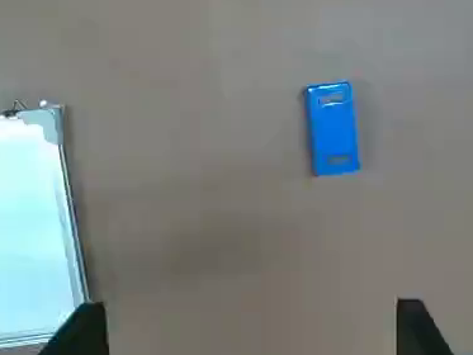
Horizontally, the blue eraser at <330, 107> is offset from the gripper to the right.
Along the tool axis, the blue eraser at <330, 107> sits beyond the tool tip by 430 mm.
